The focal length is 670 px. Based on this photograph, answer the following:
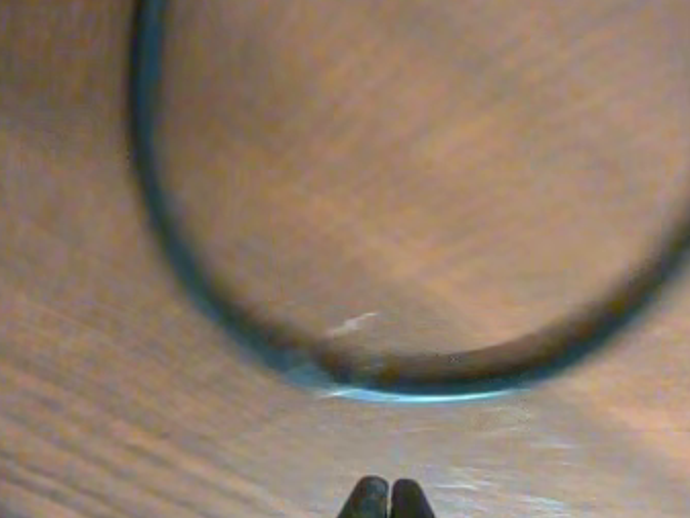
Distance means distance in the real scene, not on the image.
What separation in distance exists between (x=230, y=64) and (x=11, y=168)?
0.046m

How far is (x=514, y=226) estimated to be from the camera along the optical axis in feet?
0.483

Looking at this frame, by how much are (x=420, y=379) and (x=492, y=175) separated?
4.8cm

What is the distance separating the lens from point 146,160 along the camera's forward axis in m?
0.136

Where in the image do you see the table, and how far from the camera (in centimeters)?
(420, 134), 14.3 centimeters

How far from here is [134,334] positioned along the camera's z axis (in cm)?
13.8

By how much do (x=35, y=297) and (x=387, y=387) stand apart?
7.3cm

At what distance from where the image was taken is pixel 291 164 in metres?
0.140

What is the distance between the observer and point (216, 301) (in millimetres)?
139

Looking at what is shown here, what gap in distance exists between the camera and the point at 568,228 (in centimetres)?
14.9

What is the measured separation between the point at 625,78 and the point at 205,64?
9.3 cm

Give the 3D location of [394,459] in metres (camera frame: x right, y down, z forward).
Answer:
(0.011, 0.045, 0.147)

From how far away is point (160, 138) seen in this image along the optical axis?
136 mm

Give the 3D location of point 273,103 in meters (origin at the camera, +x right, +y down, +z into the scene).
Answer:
(-0.014, -0.032, 0.139)

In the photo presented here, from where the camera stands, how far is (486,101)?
14.5 cm
